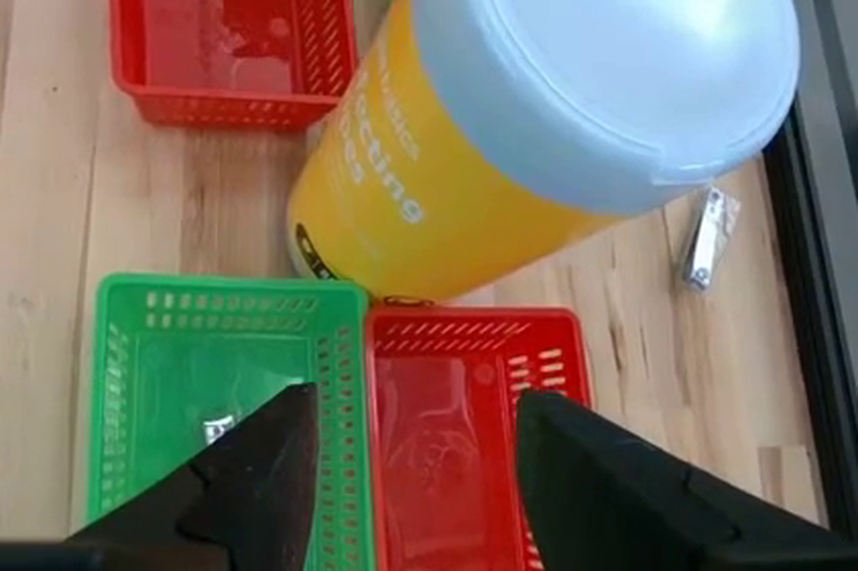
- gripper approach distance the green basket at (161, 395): 18.0 centimetres.
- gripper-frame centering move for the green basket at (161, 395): 10.2 centimetres to the left / 9.9 centimetres down.
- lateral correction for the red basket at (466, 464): Right.
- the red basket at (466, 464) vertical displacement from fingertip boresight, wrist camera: 15.3 centimetres down.
